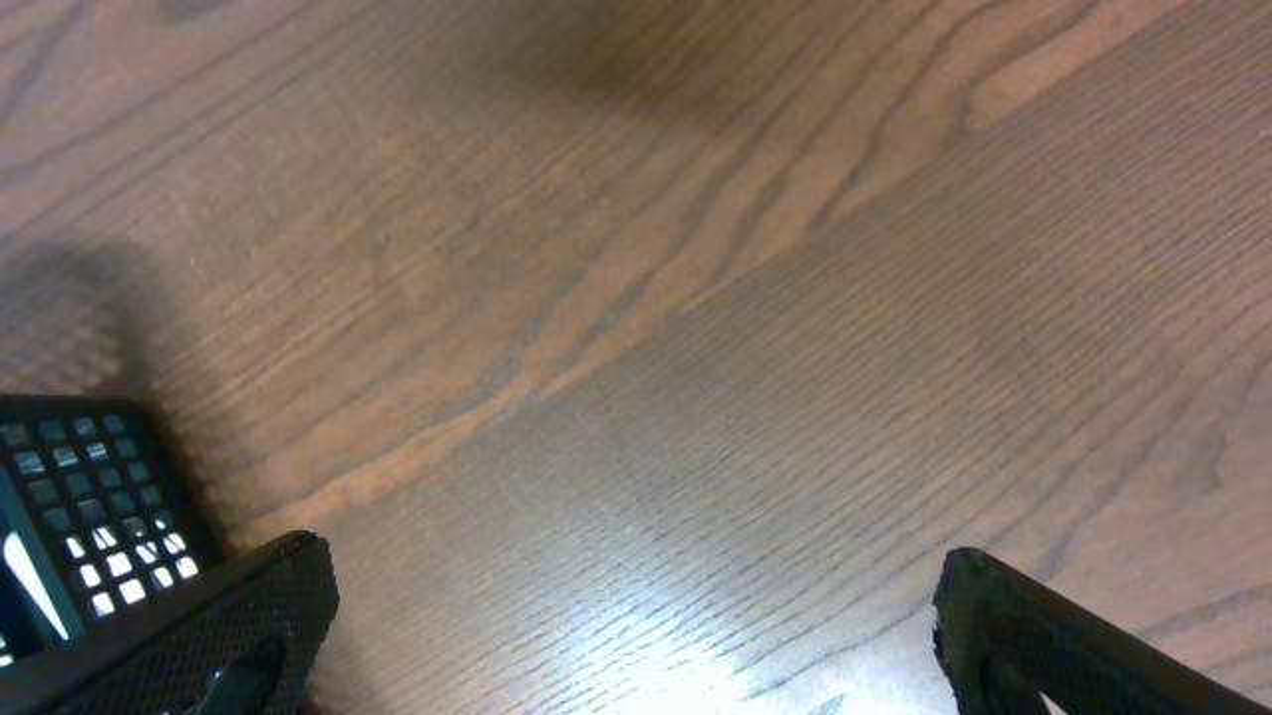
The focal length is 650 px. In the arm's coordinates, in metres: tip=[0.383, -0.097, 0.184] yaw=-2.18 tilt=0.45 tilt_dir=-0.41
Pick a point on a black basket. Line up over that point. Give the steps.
Black basket: at (80, 497)
Where the gripper would land: (674, 437)
Error right in the image ≈ -0.234 m
Error up in the image ≈ -0.021 m
Image right, in the arm's axes = (cos(yaw), sin(yaw)) = (cos(-2.18), sin(-2.18)) = (-0.572, -0.820)
Image up, in the arm's axes = (-sin(yaw), cos(yaw)) = (0.820, -0.572)
Move = error right × image right + error up × image up = -0.234 × (-0.572, -0.820) + (-0.021) × (0.820, -0.572) = (0.117, 0.204) m
New position = tip + move = (0.383, -0.097) + (0.117, 0.204) = (0.500, 0.107) m
Distance to move = √(0.117² + 0.204²) = 0.235 m
Lined up before moving (within 0.02 m)? 0.235 ≥ 0.02, so no
